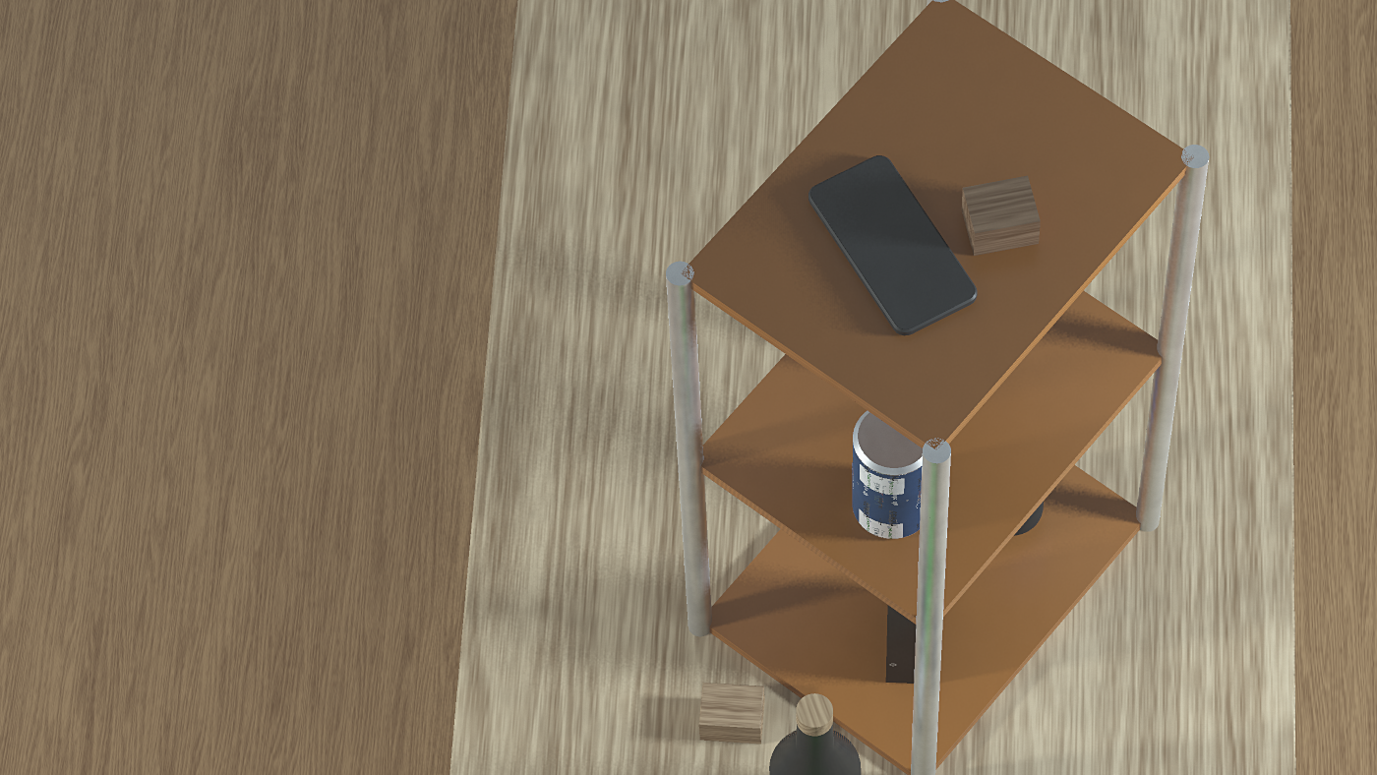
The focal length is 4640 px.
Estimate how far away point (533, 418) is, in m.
4.220
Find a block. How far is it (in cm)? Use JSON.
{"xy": [1000, 215], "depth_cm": 354.2}
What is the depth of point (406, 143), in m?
5.282
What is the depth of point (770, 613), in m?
4.106
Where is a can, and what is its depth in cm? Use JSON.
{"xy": [885, 479], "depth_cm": 369.8}
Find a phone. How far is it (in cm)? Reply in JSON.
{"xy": [892, 245], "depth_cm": 356.2}
